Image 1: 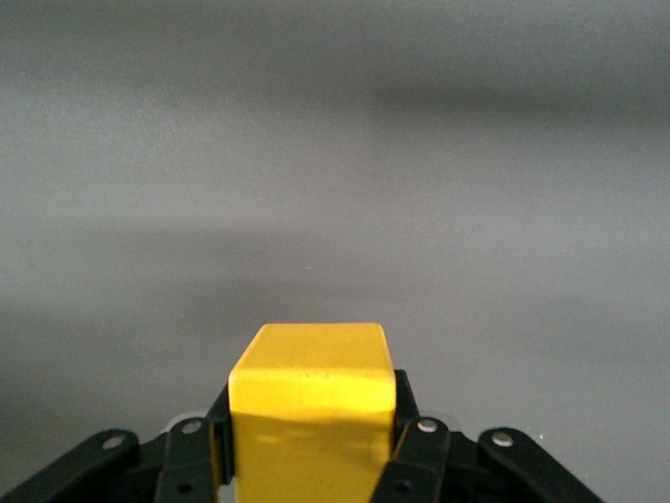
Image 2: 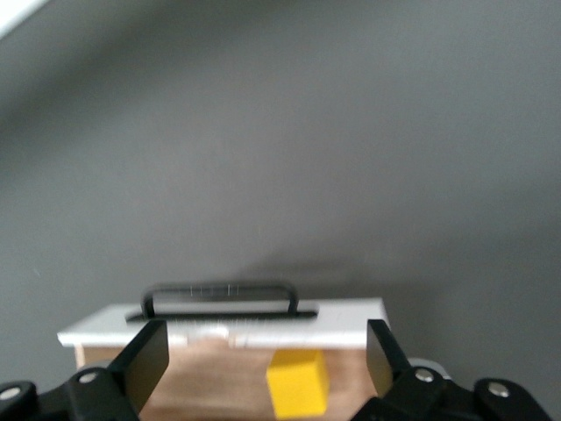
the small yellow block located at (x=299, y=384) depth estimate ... 32.9 cm
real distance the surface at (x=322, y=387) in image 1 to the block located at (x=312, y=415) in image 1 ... 1.0 cm
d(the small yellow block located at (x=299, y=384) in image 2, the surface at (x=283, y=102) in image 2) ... 34.2 cm
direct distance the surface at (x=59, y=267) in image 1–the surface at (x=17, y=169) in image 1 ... 10.6 cm
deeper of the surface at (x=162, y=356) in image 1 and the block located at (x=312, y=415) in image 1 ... the surface at (x=162, y=356) in image 1
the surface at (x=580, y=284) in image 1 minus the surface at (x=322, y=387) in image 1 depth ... 26.6 cm
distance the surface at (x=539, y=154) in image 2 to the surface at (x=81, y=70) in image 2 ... 63.8 cm
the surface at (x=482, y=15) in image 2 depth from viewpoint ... 40.9 cm
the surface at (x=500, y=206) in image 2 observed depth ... 42.9 cm
